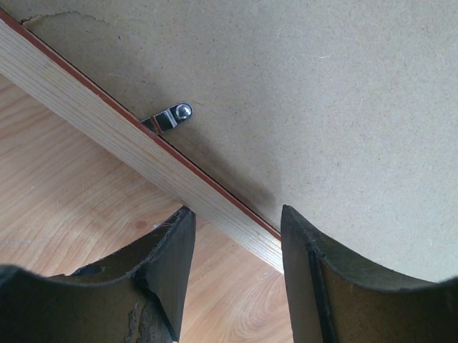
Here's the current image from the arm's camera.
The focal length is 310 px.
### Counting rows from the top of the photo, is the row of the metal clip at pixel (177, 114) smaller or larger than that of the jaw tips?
smaller

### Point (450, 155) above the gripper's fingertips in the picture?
yes

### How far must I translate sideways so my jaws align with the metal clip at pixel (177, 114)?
left: 1.0 in

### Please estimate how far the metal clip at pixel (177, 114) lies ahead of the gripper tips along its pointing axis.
0.8 in

